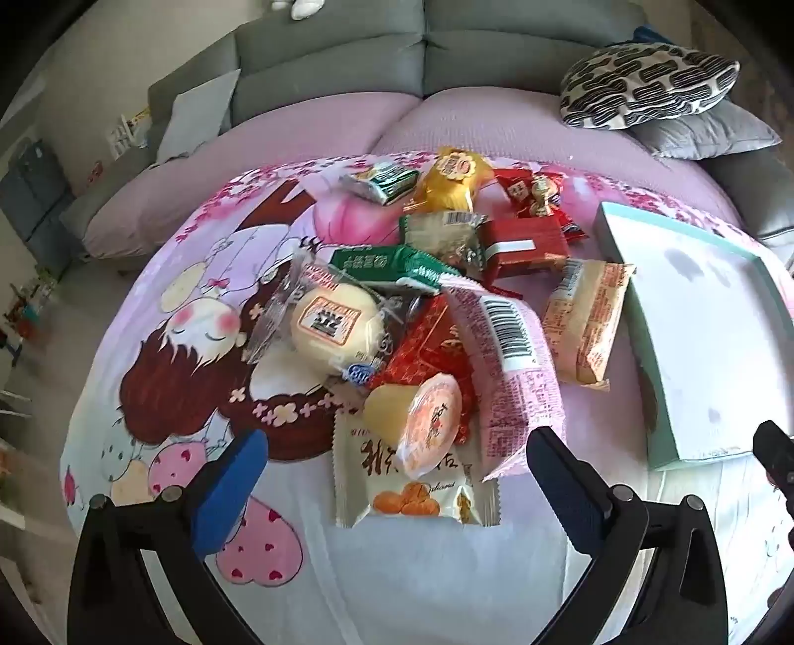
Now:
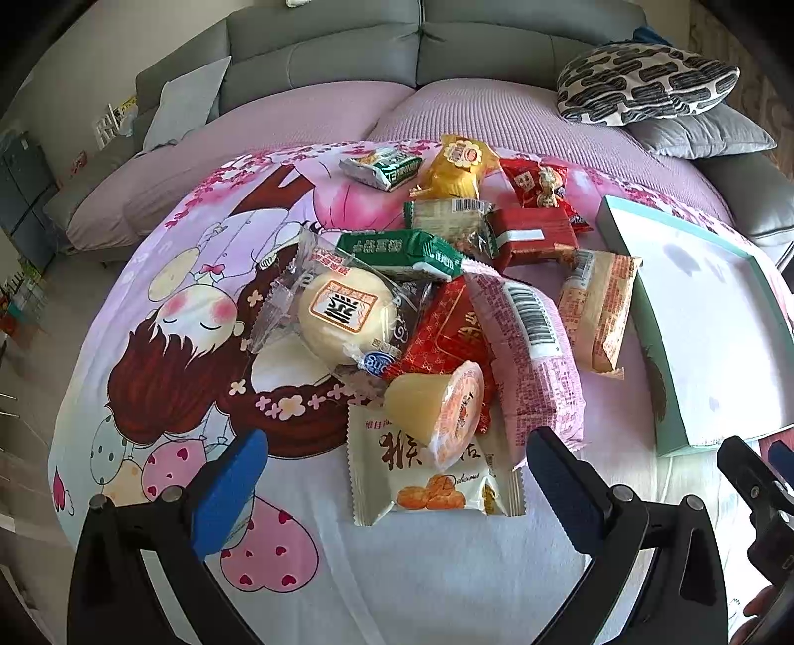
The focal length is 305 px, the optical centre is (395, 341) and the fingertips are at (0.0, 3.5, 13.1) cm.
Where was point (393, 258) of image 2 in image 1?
[379, 273]
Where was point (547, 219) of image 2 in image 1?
[538, 229]
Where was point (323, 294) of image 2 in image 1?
[311, 310]
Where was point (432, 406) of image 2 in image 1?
[399, 416]
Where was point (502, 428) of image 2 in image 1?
[479, 439]
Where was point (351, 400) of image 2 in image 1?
[339, 409]
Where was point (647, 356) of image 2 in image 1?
[640, 366]
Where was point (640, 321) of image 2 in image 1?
[634, 330]
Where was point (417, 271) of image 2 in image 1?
[402, 286]
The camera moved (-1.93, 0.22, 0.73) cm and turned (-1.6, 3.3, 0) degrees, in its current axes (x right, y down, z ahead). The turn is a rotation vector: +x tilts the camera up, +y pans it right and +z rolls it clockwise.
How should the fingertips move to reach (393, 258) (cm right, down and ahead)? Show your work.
Match in image 1: (379, 273)
Lens distortion: small
Corrected for the turn = (379, 273) rotated by (1.6, -3.3, 0) degrees = (361, 264)
Shift in x = 361 - 393 = -32 px
Pixels from centre = 361 - 395 = -34 px
Depth = (focal length · move right - pixels from centre · move ahead) / shift = (305 · (-1.93) - (-34) · 0.73) / (-32) = (-588.65 - (-24.82)) / (-32) = -563.83 / (-32) = 17.6 cm
Right of the camera = (x - centre x) · depth / focal length = (393 - 395) · 17.6 / 305 = -0.1 cm
Down from the camera = (y - centre y) · depth / focal length = (258 - 341) · 17.6 / 305 = -4.8 cm
From the fingertips = (right, down, depth) - fingertips = (-0.1, -4.8, 17.6) - (0.0, 3.5, 13.1) = (-0.1, -8.3, 4.5) cm
Is that point where the fingertips would close? no
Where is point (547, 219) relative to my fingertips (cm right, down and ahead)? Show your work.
Match in image 1: (538, 229)
Lens distortion: too large to triangulate
Depth ≈ 20.1 cm
Right of the camera ≈ 11.7 cm
Down from the camera ≈ -9.4 cm
From the fingertips = (right, down, depth) - fingertips = (11.7, -9.4, 20.1) - (0.0, 3.5, 13.1) = (11.7, -12.9, 7.0) cm
Is that point where the fingertips would close? no
